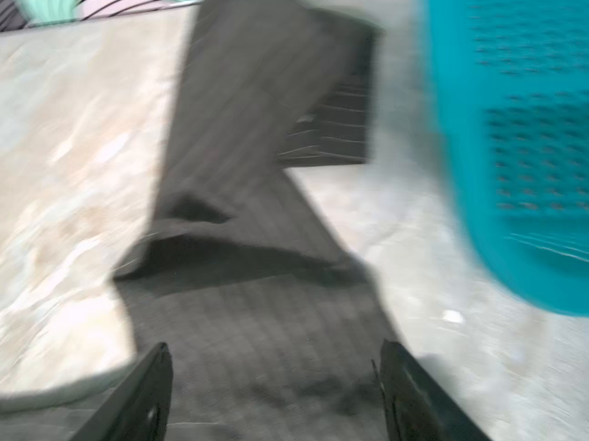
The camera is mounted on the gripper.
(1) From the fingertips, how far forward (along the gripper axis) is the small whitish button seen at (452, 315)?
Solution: 7.6 centimeters
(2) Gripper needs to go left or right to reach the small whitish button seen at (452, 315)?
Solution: right
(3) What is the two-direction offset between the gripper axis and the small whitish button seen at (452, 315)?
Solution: 11.7 centimeters to the right; 7.0 centimeters down
